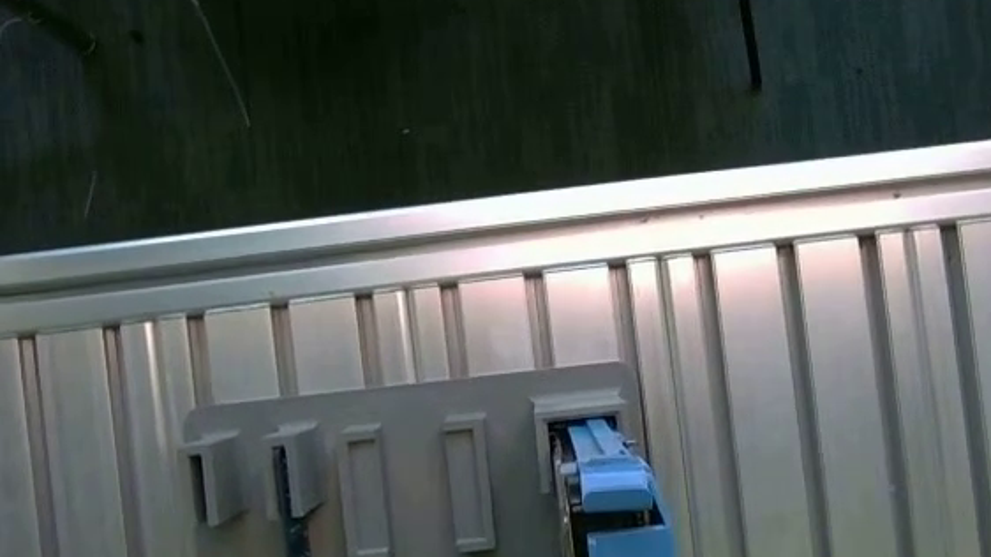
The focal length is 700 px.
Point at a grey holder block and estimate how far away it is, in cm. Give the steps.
Pixel: (464, 430)
Edge pixels: (462, 414), (475, 551)
Size in the image = sqrt((475 - 462)^2 + (551 - 414)^2) = 138 px
Physical size: about 6.0 cm
Distance = focal length * physical size / size in the image = 700 * 6.0 / 138 = 30.4 cm
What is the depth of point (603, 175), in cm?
115.1
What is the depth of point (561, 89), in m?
1.153
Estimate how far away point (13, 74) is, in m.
1.140
